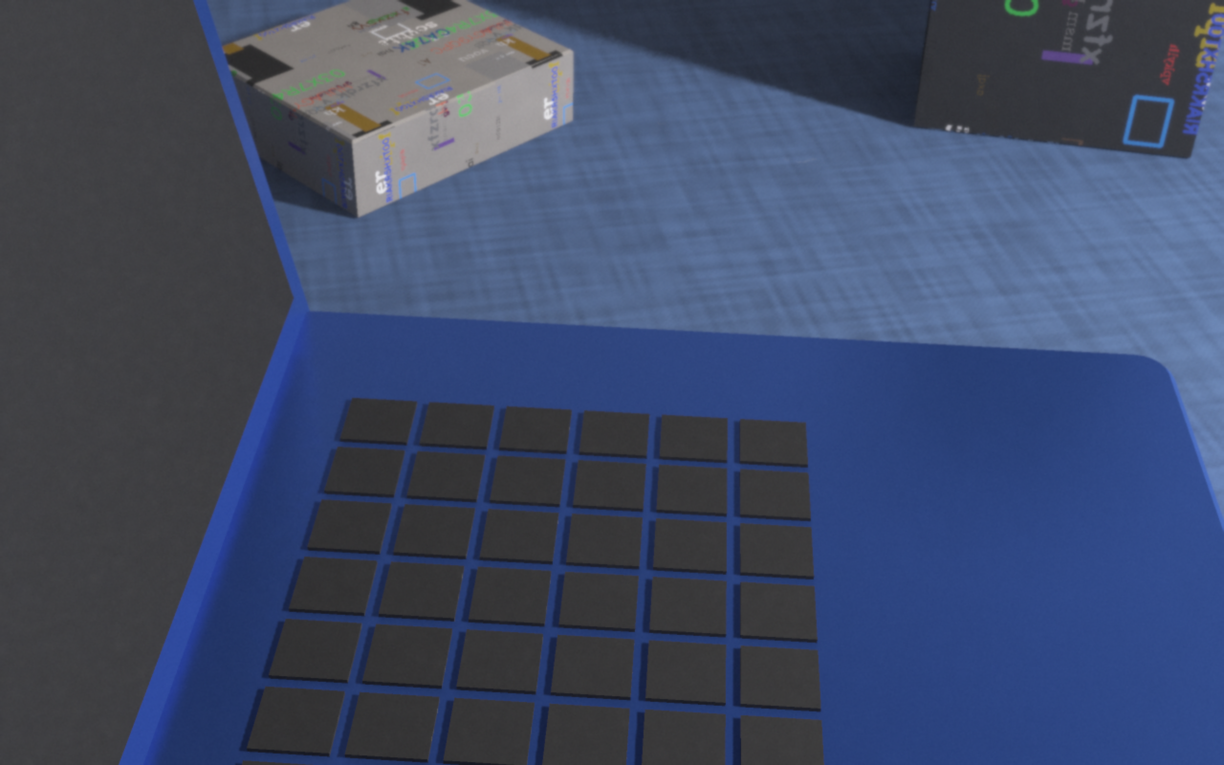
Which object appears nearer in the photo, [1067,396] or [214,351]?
[214,351]

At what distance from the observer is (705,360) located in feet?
1.407

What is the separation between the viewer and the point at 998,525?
381 mm

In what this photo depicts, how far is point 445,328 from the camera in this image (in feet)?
1.435

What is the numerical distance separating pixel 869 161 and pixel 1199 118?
4.14 inches

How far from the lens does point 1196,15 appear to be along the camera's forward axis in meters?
0.514

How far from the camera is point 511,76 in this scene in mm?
522

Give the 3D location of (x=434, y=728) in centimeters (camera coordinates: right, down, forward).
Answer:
(-3.5, 6.8, 32.9)

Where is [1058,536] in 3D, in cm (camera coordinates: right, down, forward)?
(10.0, 3.5, 37.8)

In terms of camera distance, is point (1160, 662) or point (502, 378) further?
point (502, 378)

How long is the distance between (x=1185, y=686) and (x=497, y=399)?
0.172 metres

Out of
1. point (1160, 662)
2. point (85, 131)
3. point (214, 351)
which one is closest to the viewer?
point (85, 131)

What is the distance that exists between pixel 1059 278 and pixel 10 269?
0.305 metres

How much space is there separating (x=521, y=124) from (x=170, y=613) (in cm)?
24.3

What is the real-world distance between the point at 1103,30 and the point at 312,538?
30.4cm

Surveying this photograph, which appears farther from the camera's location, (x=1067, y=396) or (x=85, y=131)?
(x=1067, y=396)

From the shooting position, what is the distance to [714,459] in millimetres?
396

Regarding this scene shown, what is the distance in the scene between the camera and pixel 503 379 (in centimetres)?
42.0

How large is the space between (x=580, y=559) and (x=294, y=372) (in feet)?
0.326

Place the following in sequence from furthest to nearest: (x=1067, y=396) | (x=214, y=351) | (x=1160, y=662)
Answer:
(x=1067, y=396)
(x=214, y=351)
(x=1160, y=662)

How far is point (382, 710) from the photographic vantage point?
33.1cm

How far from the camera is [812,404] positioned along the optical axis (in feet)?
1.362

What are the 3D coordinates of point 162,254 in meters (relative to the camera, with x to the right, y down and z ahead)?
(-0.094, -0.027, 0.352)
